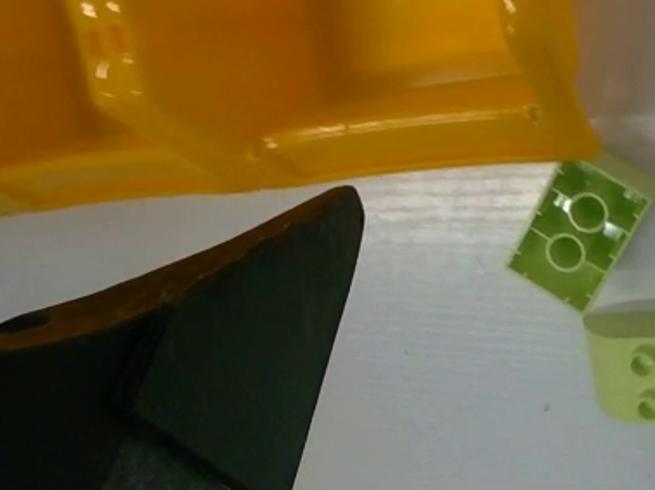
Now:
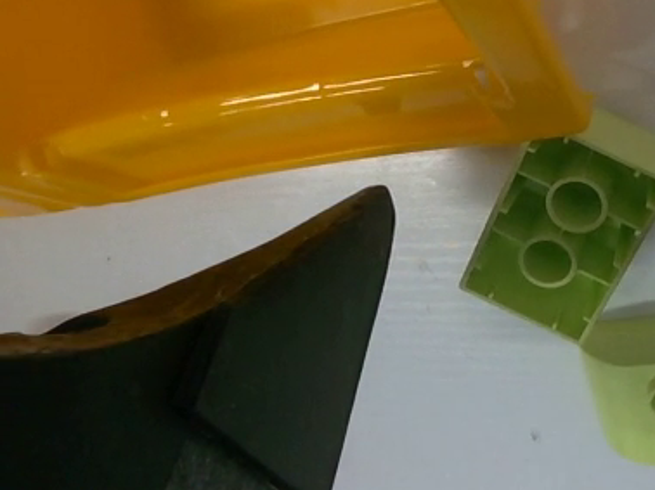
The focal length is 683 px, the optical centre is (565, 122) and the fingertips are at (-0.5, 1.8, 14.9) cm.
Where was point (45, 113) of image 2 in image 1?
[258, 122]
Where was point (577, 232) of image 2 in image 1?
[587, 232]
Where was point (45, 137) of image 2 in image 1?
[260, 136]
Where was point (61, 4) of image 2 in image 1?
[274, 57]
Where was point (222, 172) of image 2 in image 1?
[359, 169]
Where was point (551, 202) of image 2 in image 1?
[571, 209]
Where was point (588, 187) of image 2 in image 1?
[596, 200]
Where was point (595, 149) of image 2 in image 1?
[601, 173]
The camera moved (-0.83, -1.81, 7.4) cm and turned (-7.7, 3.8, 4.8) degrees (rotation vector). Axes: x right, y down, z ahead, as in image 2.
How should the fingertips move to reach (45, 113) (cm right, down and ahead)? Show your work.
Match in image 1: (258, 122)
Lens distortion: small
With the camera's turn undone = (258, 122) rotated by (7.7, -3.8, -4.8) degrees = (197, 57)
Disparity in x = 197 - 45 = 152 px
Pixels from centre = 197 - 565 = -368 px
Depth = (focal length * move right - pixels from centre * move ahead) / disparity = (683 * (-0.83) - (-368) * 7.4) / 152 = (-566.89 - (-2723.2)) / 152 = 2156.31 / 152 = 14.2 cm
Right of the camera ≈ -11.0 cm
Down from the camera ≈ -0.2 cm
From the fingertips = (right, down, depth) - fingertips = (-11.0, -0.2, 14.2) - (-0.5, 1.8, 14.9) = (-10.5, -2.0, -0.7) cm
Would closing now pinch that exact spot? no
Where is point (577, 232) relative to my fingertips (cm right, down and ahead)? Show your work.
Match in image 1: (587, 232)
Lens distortion: small
With the camera's turn undone = (587, 232) rotated by (7.7, -3.8, -4.8) degrees = (547, 139)
Disparity in y = 139 - 232 = -93 px
Pixels from centre = 139 - 122 = 17 px
Depth = (focal length * move down - pixels from centre * move ahead) / disparity = (683 * (-1.81) - 17 * 7.4) / (-93) = (-1236.23 - 125.8) / (-93) = -1362.03 / (-93) = 14.6 cm
Right of the camera = (x - centre x) * depth / focal length = (577 - 565) * 14.6 / 683 = 0.3 cm
Down from the camera = (y - centre y) * depth / focal length = (232 - 122) * 14.6 / 683 = 2.4 cm
From the fingertips = (right, down, depth) - fingertips = (0.3, 2.4, 14.6) - (-0.5, 1.8, 14.9) = (0.8, 0.6, -0.3) cm
Would closing now pinch that exact spot? yes
